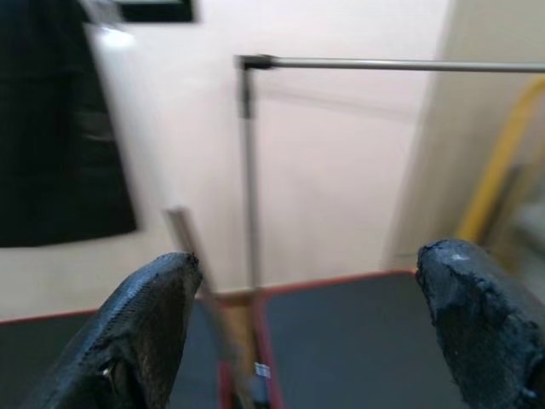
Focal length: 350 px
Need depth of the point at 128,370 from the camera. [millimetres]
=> 65
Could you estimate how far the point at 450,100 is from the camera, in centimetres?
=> 86.1
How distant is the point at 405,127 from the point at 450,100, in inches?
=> 5.3
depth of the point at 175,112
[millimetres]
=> 750
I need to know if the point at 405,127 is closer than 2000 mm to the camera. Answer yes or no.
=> yes
